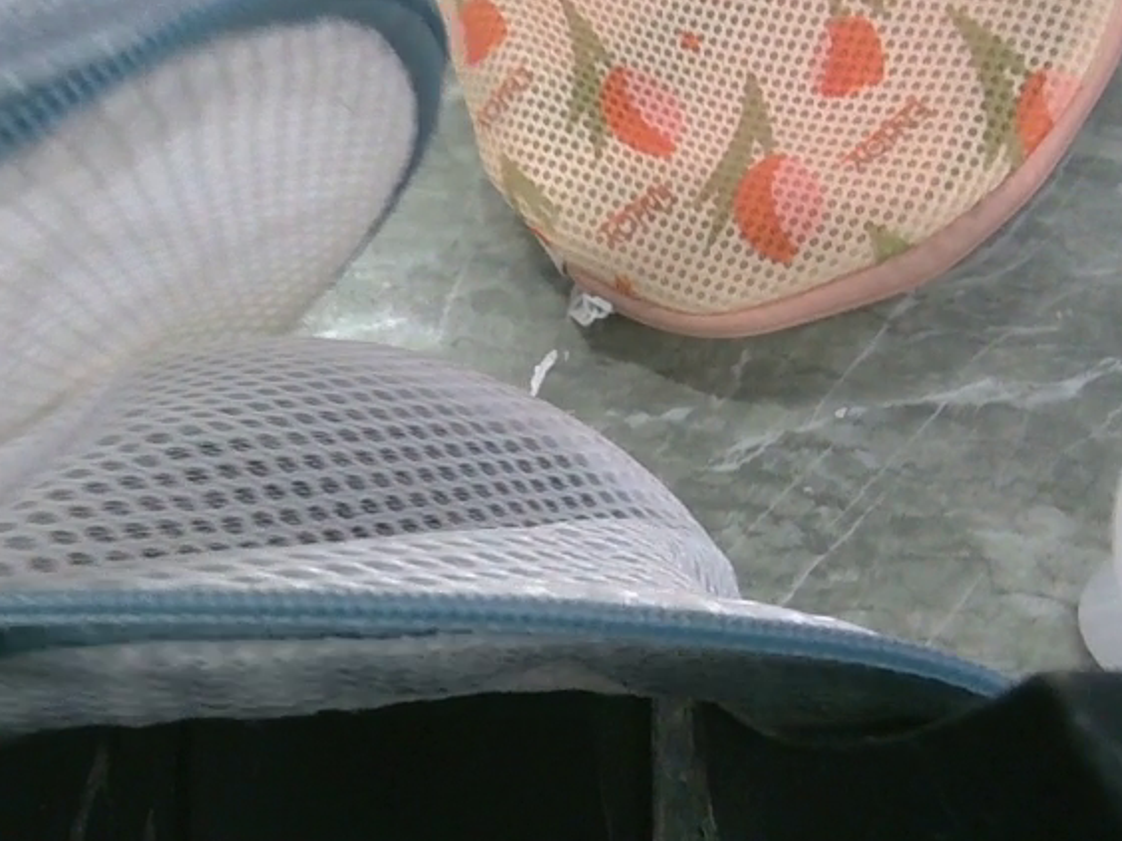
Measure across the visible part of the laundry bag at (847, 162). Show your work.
True size: about 14.5 cm
Edges: (482, 162), (1057, 162)
Size in pixels = 1057 - 482 = 575 px
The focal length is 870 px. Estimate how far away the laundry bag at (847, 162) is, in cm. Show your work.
Distance from the camera = focal length * true size / size in pixels = 870 * 14.5 / 575 = 21.9 cm
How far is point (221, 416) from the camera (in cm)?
8.8
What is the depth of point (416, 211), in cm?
27.9
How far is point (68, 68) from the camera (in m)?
0.065
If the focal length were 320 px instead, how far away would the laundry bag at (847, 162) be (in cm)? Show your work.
Distance from the camera = focal length * true size / size in pixels = 320 * 14.5 / 575 = 8.1 cm
